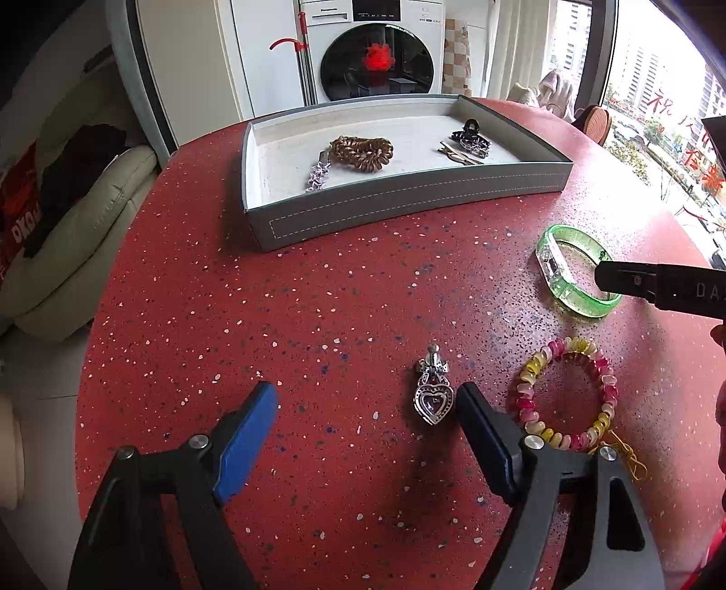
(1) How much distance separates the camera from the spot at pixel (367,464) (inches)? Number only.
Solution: 4.3
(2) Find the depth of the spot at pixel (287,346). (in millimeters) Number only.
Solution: 141
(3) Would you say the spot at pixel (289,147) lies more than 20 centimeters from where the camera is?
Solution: Yep
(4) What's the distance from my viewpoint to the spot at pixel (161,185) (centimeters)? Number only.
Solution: 27.1
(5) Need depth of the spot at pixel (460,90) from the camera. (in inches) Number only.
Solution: 39.7
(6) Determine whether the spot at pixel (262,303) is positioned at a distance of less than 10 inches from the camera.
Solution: Yep
